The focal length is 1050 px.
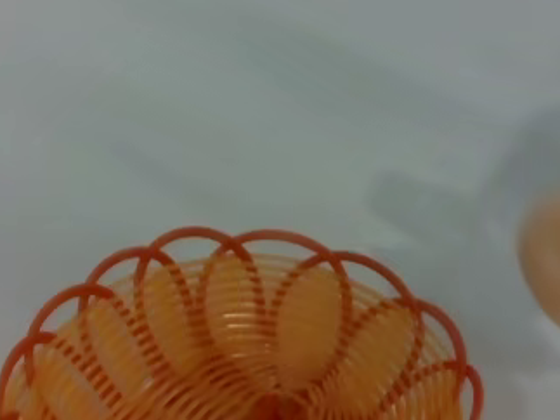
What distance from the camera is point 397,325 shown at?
1.227 ft

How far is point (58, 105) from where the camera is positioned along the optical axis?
0.508 metres

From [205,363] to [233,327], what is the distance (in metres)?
0.017

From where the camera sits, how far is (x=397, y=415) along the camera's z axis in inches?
13.96

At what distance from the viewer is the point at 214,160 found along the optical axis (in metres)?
0.512

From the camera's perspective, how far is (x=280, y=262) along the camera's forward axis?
381 millimetres

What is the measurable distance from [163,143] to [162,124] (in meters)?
0.018

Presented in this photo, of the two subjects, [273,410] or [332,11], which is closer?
[273,410]

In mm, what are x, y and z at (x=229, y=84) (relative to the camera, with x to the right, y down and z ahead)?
(-28, -69, 579)

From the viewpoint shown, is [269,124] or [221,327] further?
[269,124]

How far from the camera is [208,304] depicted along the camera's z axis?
14.54 inches

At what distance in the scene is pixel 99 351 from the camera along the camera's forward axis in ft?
1.096

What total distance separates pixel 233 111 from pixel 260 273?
19.4cm

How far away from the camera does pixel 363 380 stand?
1.207ft

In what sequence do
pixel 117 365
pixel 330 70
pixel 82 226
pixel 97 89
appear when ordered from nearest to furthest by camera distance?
pixel 117 365
pixel 82 226
pixel 97 89
pixel 330 70

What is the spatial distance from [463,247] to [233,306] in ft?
0.581

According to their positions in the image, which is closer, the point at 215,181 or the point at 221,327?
the point at 221,327

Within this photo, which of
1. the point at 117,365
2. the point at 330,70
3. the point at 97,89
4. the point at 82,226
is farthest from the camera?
the point at 330,70

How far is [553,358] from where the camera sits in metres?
0.464

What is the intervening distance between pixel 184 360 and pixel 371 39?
1.230 feet

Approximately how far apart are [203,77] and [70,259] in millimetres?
188

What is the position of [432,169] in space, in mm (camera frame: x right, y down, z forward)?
(81, -22, 569)

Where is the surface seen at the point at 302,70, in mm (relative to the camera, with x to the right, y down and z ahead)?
(13, -82, 621)
